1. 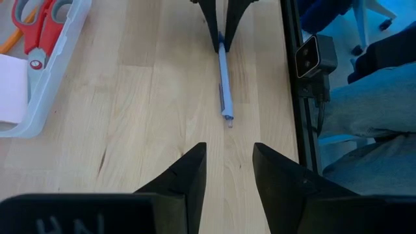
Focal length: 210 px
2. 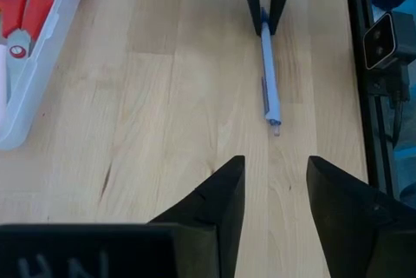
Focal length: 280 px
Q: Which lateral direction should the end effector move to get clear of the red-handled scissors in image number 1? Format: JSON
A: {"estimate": "right"}
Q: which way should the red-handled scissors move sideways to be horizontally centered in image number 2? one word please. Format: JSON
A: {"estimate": "right"}
